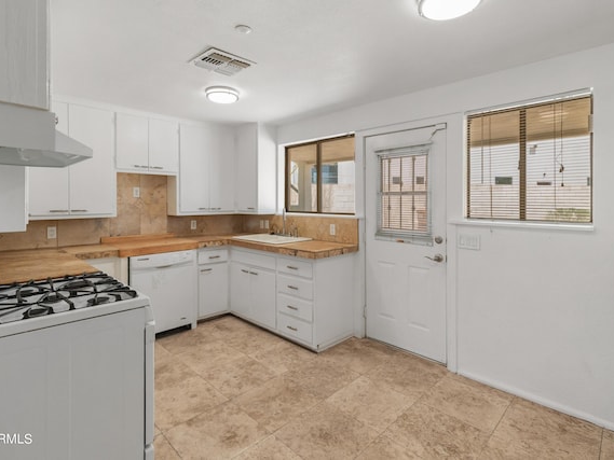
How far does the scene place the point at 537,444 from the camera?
1.93m

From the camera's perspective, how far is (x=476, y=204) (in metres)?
2.69

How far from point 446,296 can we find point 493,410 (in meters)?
0.86

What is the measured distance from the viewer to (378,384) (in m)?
2.56

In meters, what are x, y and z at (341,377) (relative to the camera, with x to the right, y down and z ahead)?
(0.27, 1.15, 2.64)

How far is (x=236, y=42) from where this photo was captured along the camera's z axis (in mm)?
2007

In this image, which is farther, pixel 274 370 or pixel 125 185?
pixel 125 185

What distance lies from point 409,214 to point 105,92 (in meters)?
2.88

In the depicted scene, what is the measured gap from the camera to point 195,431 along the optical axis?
6.58 ft

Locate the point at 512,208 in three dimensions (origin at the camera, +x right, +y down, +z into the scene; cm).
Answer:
(150, -16, 252)

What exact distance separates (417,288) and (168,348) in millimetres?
2343

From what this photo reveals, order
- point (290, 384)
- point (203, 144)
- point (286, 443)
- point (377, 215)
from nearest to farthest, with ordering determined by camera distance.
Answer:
point (286, 443) → point (290, 384) → point (377, 215) → point (203, 144)

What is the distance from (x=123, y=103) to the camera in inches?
128

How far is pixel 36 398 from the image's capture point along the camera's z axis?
1294mm

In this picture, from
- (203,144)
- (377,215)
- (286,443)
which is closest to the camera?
(286,443)

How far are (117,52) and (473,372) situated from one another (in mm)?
3396

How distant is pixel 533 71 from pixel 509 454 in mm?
2370

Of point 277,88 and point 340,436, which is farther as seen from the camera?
point 277,88

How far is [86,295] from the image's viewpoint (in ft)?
5.27

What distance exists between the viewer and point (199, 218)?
4346mm

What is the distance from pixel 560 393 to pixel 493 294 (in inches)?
28.3

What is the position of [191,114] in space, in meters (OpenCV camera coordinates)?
(-1.27, -1.27, 3.69)
